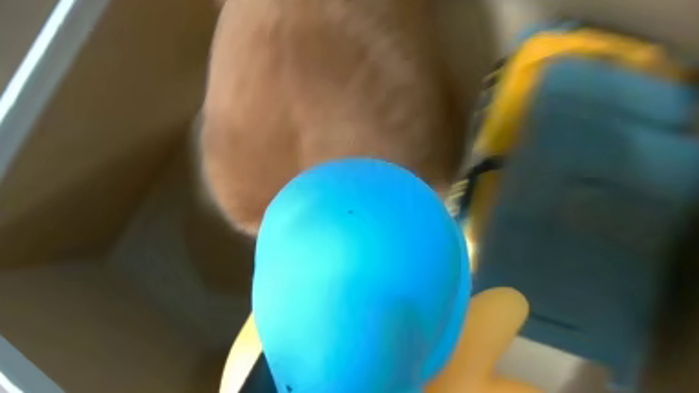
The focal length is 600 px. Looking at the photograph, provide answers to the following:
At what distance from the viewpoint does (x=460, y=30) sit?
233mm

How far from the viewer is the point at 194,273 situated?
0.250m

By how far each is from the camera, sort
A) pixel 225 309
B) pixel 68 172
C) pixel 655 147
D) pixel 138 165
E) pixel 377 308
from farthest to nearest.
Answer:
pixel 225 309
pixel 138 165
pixel 68 172
pixel 655 147
pixel 377 308

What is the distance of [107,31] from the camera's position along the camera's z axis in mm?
162

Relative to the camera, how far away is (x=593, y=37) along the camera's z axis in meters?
0.173

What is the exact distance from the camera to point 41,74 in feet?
0.502

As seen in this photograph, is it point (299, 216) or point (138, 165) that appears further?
point (138, 165)

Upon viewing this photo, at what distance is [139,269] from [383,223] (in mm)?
206

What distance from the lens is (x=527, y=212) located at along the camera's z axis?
162 millimetres

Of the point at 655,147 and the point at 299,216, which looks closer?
the point at 299,216

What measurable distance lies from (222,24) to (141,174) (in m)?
0.087

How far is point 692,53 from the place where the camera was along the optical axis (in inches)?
6.82

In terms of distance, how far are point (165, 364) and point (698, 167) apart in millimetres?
184

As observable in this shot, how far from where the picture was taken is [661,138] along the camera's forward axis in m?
0.157

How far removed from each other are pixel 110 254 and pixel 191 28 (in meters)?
0.109

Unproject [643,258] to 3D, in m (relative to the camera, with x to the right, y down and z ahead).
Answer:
(0.075, 0.016, 0.158)

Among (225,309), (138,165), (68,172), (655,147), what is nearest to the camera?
(655,147)

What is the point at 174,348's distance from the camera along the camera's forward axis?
0.236 metres

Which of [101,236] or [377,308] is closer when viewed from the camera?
[377,308]

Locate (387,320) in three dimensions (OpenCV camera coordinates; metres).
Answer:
(0.004, 0.014, 0.069)

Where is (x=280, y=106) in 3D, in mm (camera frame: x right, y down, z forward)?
(-20, -26, 168)

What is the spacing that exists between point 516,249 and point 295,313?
10.5 cm

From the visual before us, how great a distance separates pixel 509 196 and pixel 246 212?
0.250ft
